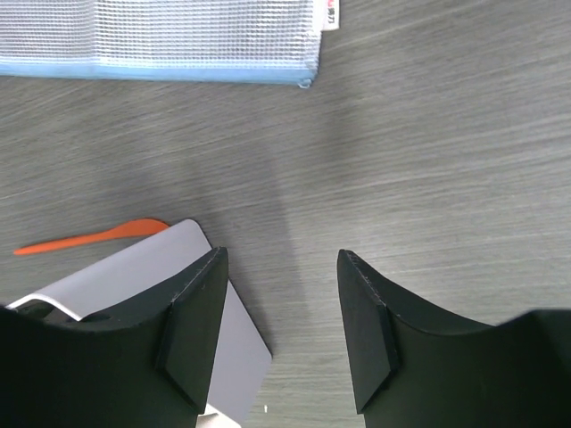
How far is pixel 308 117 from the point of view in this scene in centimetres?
23.3

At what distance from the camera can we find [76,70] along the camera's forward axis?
26.8cm

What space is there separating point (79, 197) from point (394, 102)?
275mm

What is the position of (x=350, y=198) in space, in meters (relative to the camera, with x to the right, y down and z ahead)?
(0.043, -0.011, 0.240)

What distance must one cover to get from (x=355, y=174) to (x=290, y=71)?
7.9cm

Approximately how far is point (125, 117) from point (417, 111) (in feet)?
0.712

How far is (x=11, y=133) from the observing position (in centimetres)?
31.2

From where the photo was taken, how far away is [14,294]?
374 mm

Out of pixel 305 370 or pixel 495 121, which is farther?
pixel 305 370

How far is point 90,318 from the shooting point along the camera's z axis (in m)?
0.073

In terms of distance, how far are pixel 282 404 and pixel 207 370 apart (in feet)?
0.747

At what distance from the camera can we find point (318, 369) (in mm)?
287

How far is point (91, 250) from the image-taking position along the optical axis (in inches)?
12.74

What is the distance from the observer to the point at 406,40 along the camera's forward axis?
0.670 ft

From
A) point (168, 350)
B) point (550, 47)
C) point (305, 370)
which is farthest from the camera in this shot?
point (305, 370)

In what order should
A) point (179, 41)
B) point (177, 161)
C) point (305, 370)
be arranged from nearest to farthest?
point (179, 41), point (177, 161), point (305, 370)

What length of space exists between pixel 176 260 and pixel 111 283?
0.053m

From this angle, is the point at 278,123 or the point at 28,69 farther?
the point at 28,69

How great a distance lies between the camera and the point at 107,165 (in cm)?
29.1

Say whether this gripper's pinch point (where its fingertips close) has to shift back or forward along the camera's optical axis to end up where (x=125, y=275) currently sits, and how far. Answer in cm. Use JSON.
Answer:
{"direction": "forward", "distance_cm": 4.8}

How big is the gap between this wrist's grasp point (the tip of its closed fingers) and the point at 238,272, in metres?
0.142

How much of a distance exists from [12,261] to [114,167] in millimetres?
182

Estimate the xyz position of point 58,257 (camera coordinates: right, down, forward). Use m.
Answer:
(-0.224, 0.043, 0.339)

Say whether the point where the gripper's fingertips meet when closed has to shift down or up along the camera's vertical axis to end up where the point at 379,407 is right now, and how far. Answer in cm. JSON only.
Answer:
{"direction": "down", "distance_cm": 2.9}

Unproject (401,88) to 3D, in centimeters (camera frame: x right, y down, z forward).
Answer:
(7.0, -7.6, 21.2)

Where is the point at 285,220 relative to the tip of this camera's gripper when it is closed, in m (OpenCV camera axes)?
(0.001, -0.013, 0.109)

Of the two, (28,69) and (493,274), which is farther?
(28,69)
